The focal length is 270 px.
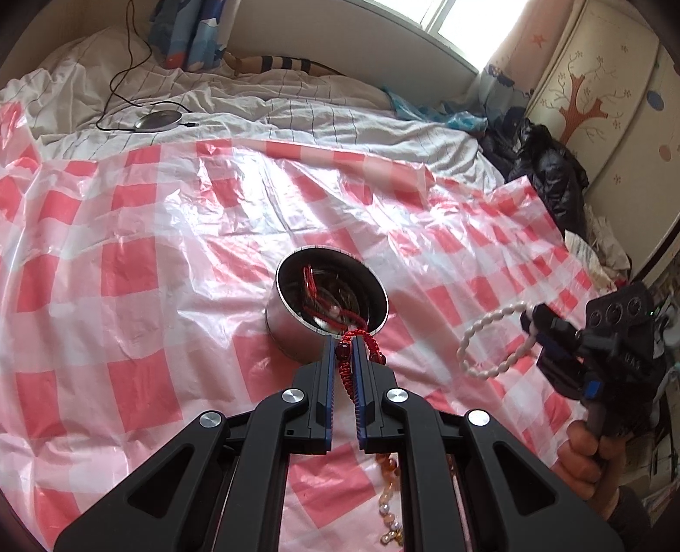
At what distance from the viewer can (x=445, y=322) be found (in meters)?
0.263

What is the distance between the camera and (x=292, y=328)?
190mm

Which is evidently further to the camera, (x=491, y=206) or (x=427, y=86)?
(x=427, y=86)

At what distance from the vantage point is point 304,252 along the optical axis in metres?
0.234

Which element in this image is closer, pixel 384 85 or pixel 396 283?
pixel 396 283

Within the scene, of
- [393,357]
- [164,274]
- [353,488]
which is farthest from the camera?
[393,357]

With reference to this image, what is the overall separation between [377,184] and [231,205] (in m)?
0.268

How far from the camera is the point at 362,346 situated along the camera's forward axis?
107 millimetres

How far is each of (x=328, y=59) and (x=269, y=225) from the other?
35.42 inches

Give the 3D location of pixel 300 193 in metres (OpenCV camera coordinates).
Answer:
(-0.054, -0.114, 0.351)

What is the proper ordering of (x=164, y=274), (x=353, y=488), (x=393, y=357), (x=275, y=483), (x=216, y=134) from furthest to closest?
1. (x=216, y=134)
2. (x=393, y=357)
3. (x=164, y=274)
4. (x=353, y=488)
5. (x=275, y=483)

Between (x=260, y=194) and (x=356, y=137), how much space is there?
1.285 feet

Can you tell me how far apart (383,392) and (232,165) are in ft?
1.168

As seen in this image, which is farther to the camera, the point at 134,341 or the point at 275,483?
the point at 134,341

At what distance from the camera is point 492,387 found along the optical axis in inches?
9.05

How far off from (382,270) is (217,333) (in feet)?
0.613

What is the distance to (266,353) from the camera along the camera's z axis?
0.201 meters

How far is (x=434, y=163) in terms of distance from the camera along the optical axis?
67.3 centimetres

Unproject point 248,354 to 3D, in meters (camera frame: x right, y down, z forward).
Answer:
(-0.071, 0.061, 0.192)

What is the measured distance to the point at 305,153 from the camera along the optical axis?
15.95 inches

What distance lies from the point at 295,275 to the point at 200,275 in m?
0.085

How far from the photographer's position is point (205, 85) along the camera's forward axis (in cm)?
50.3

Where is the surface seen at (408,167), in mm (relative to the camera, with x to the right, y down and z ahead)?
(133, -211, 475)
